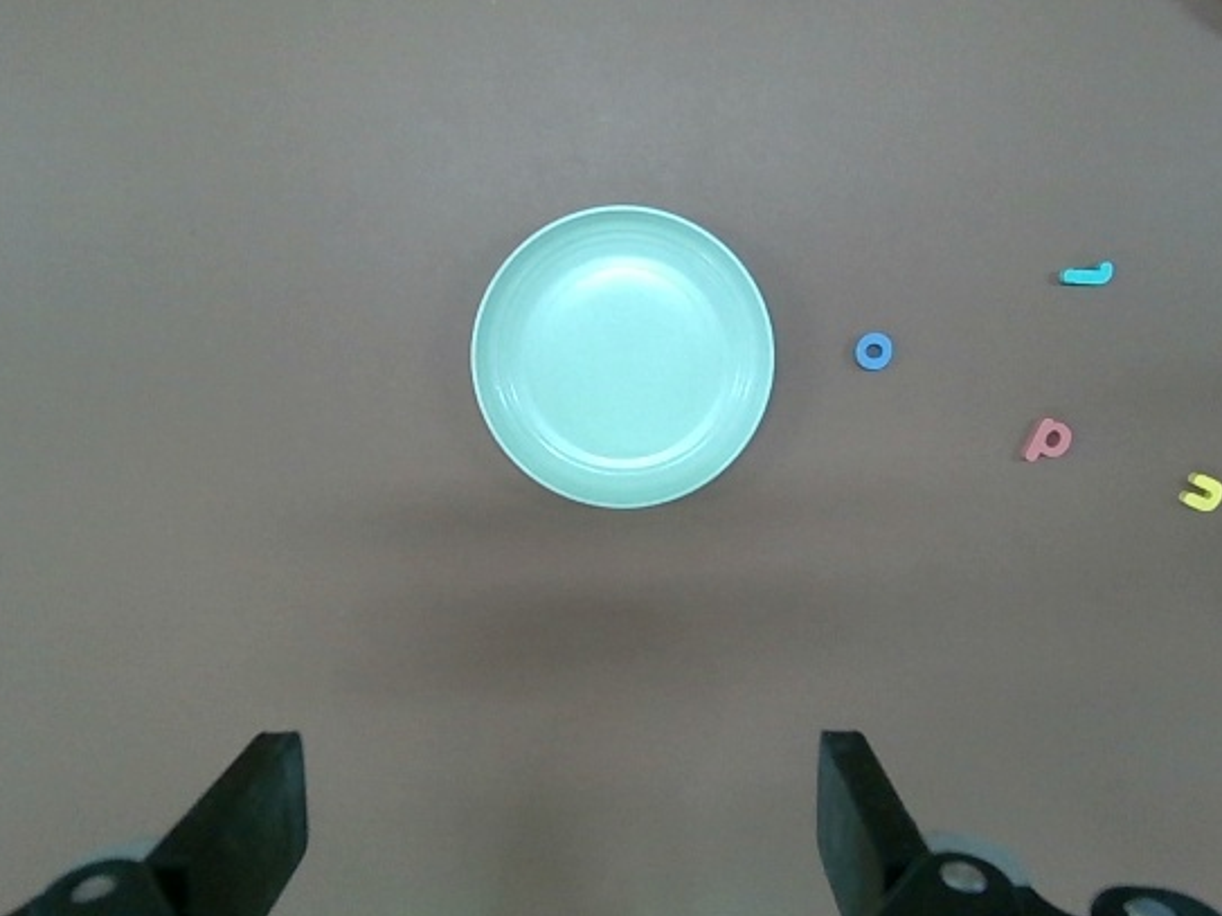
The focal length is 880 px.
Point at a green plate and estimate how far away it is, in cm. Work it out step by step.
Position in the image: (624, 331)
Opposite edges: (516, 250), (728, 462)
Size in the image = sqrt((728 - 516)^2 + (462 - 250)^2) = 300 px
True size: about 19.5 cm
Distance = focal length * true size / size in the image = 880 * 19.5 / 300 = 57.2 cm
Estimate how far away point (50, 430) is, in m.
0.599
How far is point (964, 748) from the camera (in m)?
0.635
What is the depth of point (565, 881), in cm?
65.0
